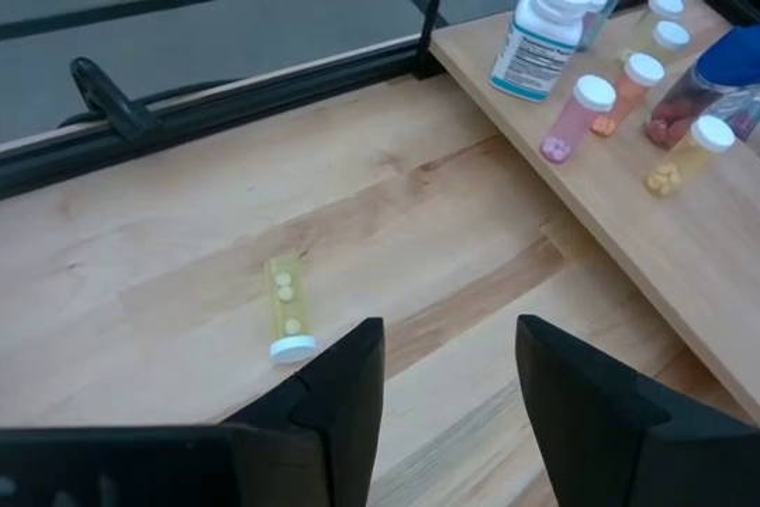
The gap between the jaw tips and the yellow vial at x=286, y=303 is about 202 millimetres.
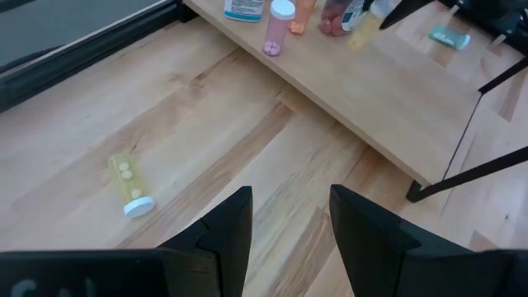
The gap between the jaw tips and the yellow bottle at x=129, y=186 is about 219 millimetres.
